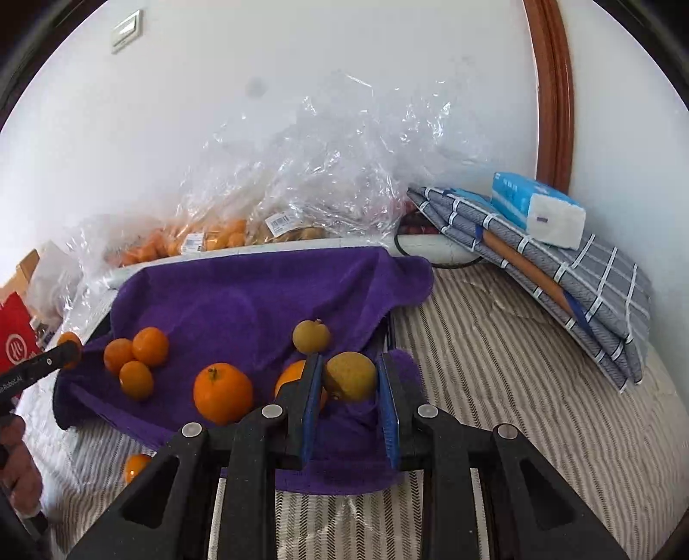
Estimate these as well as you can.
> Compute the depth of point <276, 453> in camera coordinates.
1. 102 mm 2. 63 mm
2
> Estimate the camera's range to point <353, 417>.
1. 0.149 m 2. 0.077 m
1
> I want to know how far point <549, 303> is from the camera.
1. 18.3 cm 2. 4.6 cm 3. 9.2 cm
1
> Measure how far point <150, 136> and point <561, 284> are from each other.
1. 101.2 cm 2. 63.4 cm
2
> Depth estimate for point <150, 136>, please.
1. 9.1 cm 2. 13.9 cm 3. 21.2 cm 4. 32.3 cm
4
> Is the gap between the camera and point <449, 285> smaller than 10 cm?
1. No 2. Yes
1
